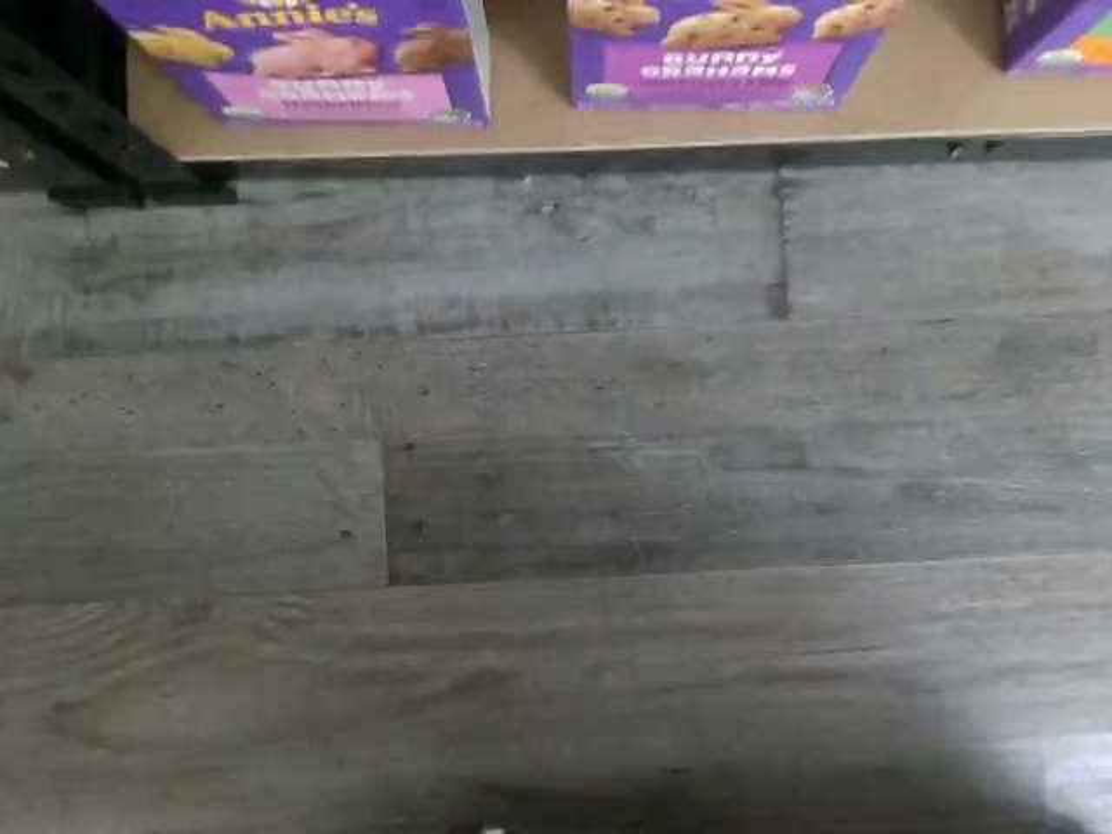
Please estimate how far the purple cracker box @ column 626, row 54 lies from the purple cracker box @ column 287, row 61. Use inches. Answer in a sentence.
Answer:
The real-world distance between the purple cracker box @ column 626, row 54 and the purple cracker box @ column 287, row 61 is approximately 6 inches.
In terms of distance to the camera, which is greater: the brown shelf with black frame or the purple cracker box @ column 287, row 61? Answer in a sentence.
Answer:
Ranking the brown shelf with black frame and the purple cracker box @ column 287, row 61 by depth, the farther comes out as the brown shelf with black frame.
